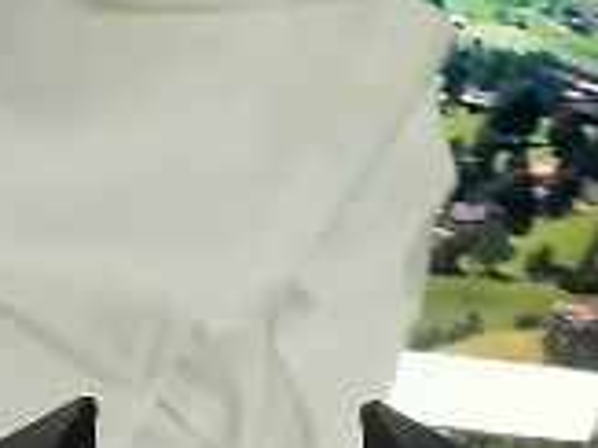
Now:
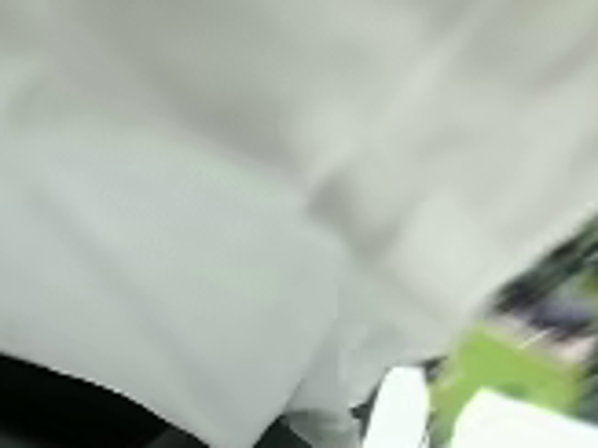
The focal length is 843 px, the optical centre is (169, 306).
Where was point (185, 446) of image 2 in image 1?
on the gripper
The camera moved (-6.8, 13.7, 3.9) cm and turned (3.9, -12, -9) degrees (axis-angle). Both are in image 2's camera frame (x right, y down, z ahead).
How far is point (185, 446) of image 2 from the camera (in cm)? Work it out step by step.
Same point in image 1: it moves with the camera, so can't triangulate
Estimated depth ≈ 14.5 cm
